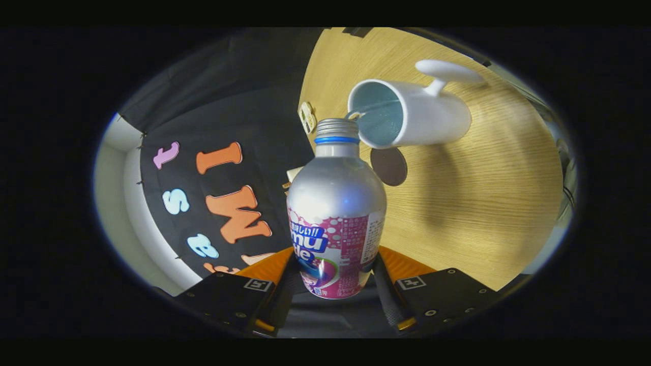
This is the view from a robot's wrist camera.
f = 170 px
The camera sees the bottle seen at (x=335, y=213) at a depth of 3 in.
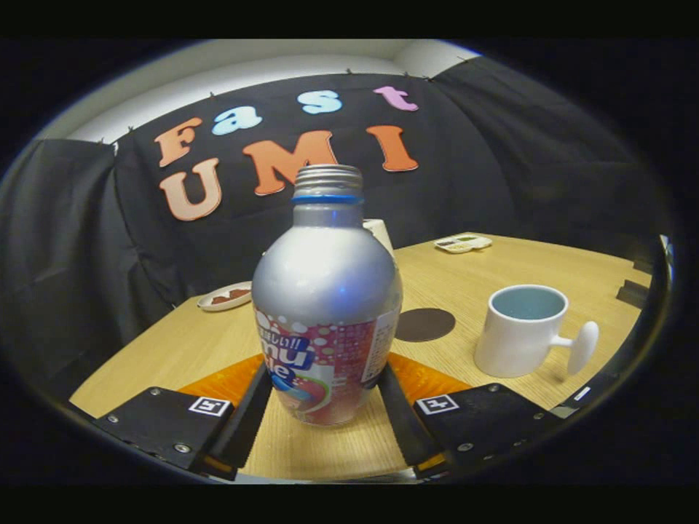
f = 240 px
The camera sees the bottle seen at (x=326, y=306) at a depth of 3 in.
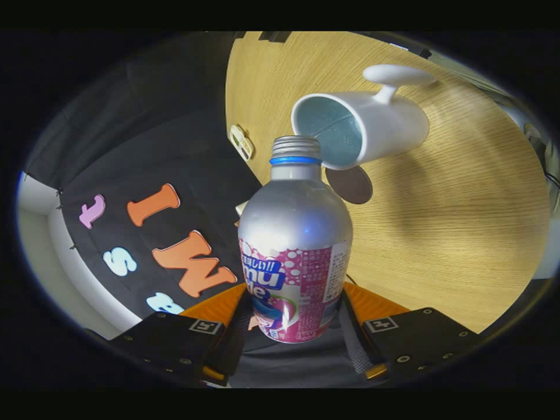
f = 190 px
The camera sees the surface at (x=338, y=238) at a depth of 4 in.
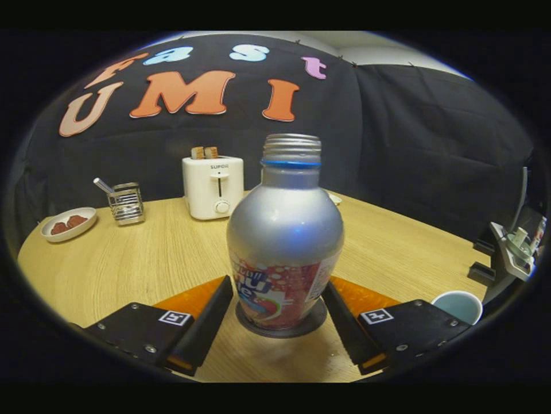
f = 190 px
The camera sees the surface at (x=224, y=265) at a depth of 8 in.
